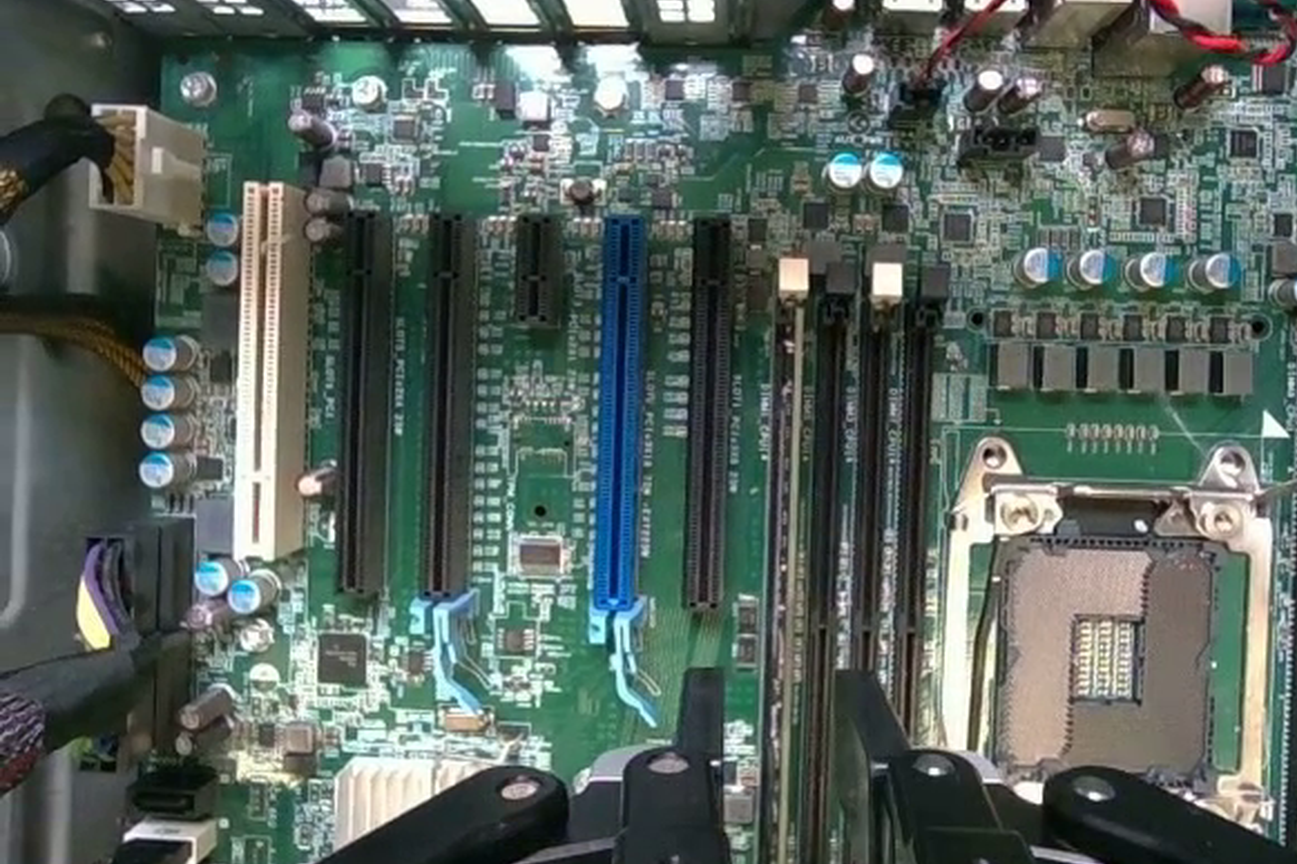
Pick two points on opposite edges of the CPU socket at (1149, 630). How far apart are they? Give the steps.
True size ≈ 7.7 cm
Endpoints: (945, 624), (1269, 634)
Size in pixels = √((1269 - 945)² + (634 - 624)²) = 324 px
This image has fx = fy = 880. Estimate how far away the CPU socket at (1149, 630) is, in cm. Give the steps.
Depth = focal length · true size / size in pixels = 880 · 7.7 / 324 = 20.9 cm
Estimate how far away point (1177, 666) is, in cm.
20.6
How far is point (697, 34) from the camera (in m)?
0.205
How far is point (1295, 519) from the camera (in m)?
0.207
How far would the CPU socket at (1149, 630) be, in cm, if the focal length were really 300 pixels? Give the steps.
Depth = focal length · true size / size in pixels = 300 · 7.7 / 324 = 7.1 cm
